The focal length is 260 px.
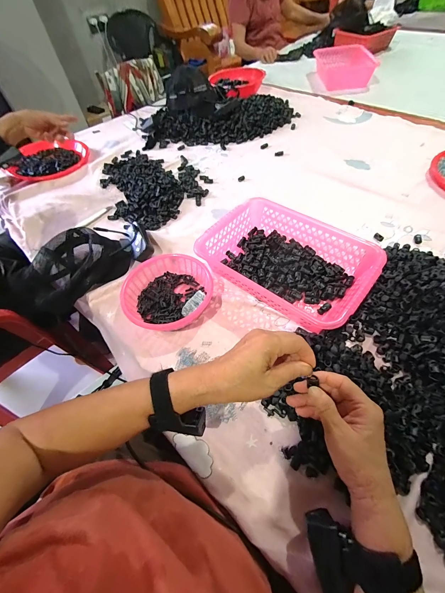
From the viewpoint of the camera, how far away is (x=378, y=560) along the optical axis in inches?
9.54

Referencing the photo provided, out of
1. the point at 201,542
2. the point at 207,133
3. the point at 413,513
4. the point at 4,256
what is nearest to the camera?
the point at 201,542

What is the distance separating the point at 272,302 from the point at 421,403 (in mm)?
254

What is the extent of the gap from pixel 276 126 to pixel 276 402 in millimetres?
955

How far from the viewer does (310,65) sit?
4.276ft

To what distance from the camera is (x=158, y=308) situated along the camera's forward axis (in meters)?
0.497

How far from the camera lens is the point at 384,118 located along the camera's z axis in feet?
2.951

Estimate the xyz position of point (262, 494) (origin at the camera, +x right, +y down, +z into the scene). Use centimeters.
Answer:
(5.1, 25.6, 33.3)

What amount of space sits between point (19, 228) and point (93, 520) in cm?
77.0

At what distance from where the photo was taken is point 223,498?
344 mm

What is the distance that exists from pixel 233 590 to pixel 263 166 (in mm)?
880

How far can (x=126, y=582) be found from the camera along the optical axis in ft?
0.655

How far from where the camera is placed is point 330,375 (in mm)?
319

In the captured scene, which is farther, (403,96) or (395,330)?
(403,96)

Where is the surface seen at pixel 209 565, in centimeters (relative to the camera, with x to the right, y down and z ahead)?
(-1.2, 25.8, 24.7)

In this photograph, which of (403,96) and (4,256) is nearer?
(4,256)

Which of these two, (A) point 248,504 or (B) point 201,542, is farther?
(A) point 248,504

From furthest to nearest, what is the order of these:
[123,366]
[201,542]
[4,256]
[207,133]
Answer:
[207,133] > [4,256] > [123,366] > [201,542]

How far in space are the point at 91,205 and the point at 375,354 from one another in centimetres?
77.8

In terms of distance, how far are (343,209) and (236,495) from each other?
63.8 centimetres

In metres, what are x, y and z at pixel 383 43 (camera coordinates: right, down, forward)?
(0.818, -1.283, 1.308)

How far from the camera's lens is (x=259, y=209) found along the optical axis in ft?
1.914

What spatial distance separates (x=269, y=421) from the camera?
0.381m
